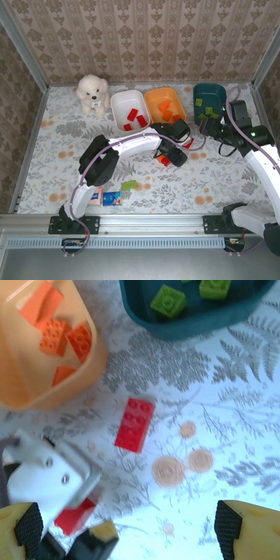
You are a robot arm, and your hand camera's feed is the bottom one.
To line the gripper up with the teal tray at (204, 321), it needs to move 0.08 m to the right.
Along the tool axis, the teal tray at (204, 321) sits beyond the tool tip by 0.22 m.
In the wrist camera frame, the gripper points at the teal tray at (204, 321) by going up.
